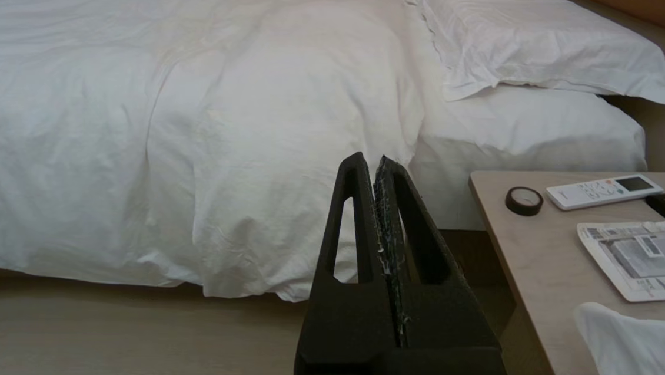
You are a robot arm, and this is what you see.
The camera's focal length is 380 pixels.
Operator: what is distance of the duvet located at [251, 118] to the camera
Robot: 25.8 in
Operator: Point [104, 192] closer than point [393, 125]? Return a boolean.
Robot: false
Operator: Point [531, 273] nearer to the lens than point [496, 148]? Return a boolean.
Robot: true
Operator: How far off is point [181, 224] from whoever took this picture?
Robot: 30.4 in
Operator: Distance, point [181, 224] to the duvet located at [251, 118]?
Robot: 10.9 in
